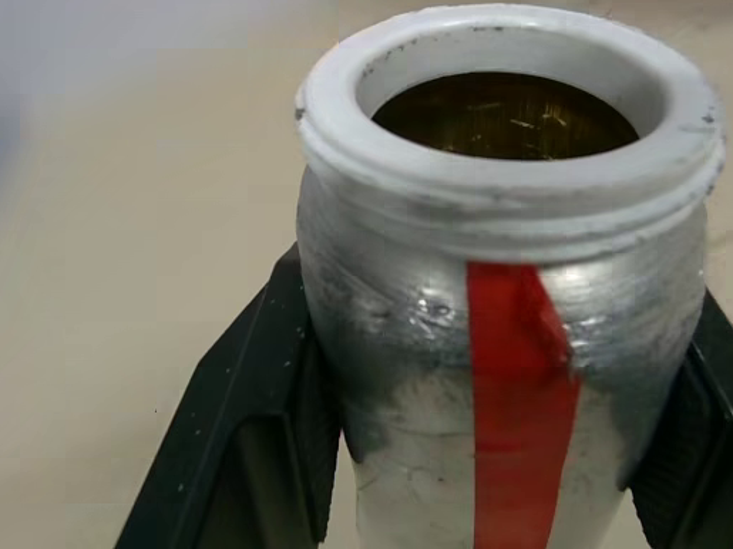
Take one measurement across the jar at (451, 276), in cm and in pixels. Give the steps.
Physical span ≈ 4.4 cm
Edges: (303, 276), (702, 276)
Span in the image = 702 − 303 = 399 px
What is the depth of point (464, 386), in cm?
5.5
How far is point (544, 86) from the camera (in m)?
0.069
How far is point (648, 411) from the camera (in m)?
0.062
